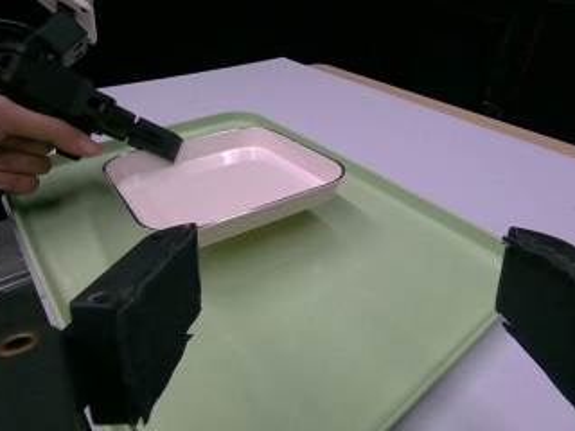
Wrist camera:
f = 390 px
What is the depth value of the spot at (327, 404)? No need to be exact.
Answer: About 19 cm from the camera.
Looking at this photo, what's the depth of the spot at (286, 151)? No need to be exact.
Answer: 36 cm, roughly.
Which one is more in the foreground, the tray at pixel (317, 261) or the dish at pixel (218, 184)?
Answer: The tray is closer.
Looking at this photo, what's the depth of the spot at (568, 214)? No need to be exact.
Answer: About 33 cm.
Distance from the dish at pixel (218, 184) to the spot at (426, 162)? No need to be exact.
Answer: Around 22 cm, point to point.
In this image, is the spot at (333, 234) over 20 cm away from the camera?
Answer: yes
